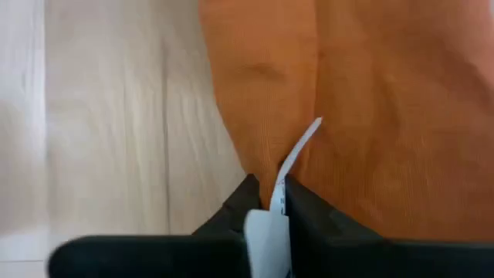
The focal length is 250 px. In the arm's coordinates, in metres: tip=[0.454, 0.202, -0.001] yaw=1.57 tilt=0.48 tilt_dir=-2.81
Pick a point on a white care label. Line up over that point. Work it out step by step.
White care label: pixel (259, 225)
Going straight down, the gripper lands at: (272, 181)
Gap right in the image ≈ -0.001 m
Gap up in the image ≈ -0.010 m
Image right, in the arm's axes = (cos(yaw), sin(yaw)) = (cos(1.57), sin(1.57)) = (0.001, 1.000)
Image up, in the arm's axes = (-sin(yaw), cos(yaw)) = (-1.000, 0.001)
Move = gap right * image right + gap up * image up = -0.001 * (0.001, 1.000) + (-0.010) * (-1.000, 0.001) = (0.010, -0.001) m
Target = tip + move = (0.454, 0.202) + (0.010, -0.001) = (0.464, 0.201) m
Distance to move = sqrt(0.010^2 + (-0.001)^2) = 0.010 m
Lined up before the move (within 0.02 m)? 0.010 < 0.02, so yes
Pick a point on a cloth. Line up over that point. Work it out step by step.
Cloth: pixel (378, 66)
Going straight down, the gripper lands at: (272, 181)
Gap right in the image ≈ 0.048 m
Gap up in the image ≈ 0.053 m
Image right, in the arm's axes = (cos(yaw), sin(yaw)) = (cos(1.57), sin(1.57)) = (0.001, 1.000)
Image up, in the arm's axes = (-sin(yaw), cos(yaw)) = (-1.000, 0.001)
Move = gap right * image right + gap up * image up = 0.048 * (0.001, 1.000) + 0.053 * (-1.000, 0.001) = (-0.053, 0.048) m
Target = tip + move = (0.454, 0.202) + (-0.053, 0.048) = (0.401, 0.250) m
Distance to move = sqrt((-0.053)^2 + 0.048^2) = 0.072 m
Lined up before the move (within 0.02 m)? 0.072 >= 0.02, so no
